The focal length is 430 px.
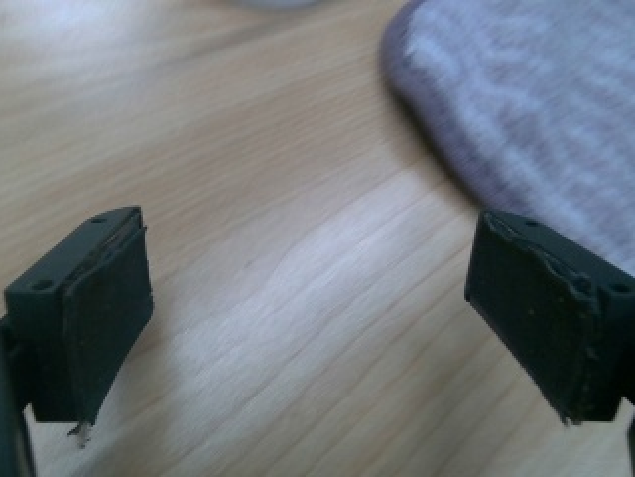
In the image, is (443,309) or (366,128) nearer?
(443,309)

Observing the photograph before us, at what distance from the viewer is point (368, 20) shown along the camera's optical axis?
176 mm

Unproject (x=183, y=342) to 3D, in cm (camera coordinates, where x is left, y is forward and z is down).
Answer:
(3.3, 10.4, 2.6)

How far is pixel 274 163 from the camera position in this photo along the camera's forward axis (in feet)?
0.44

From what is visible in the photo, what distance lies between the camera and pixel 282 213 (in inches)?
4.96

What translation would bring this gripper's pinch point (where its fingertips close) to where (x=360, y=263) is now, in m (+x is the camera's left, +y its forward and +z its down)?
(-0.011, 0.010, 0.001)

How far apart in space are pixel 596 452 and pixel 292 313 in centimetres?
8.1

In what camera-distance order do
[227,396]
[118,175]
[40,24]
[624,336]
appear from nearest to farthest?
[624,336] < [227,396] < [118,175] < [40,24]

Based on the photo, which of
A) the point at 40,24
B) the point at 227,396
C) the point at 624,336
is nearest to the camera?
the point at 624,336

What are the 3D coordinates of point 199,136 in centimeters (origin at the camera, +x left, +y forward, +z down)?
(3.7, 13.3, -3.2)

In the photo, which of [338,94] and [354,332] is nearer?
[354,332]

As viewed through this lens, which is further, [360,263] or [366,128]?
[366,128]

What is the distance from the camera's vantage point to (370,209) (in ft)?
0.43

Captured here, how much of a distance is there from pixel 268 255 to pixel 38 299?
66 mm

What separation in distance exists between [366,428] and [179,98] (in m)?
0.11

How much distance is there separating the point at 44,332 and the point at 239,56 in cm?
12.2

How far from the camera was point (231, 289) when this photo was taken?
0.370ft

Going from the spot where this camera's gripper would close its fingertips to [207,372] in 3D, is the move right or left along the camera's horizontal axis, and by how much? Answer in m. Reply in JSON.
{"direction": "left", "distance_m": 0.027}

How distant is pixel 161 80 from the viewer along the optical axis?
141mm

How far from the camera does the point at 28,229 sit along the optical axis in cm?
10.8

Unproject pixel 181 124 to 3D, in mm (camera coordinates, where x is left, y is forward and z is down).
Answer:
(44, 134, -36)

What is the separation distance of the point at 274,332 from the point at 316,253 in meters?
0.03

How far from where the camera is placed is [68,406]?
0.215 feet

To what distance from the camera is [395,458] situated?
0.10 metres

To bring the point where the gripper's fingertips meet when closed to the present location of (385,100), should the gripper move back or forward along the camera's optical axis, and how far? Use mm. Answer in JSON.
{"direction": "forward", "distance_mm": 43}

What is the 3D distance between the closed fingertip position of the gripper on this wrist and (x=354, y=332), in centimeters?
2.0
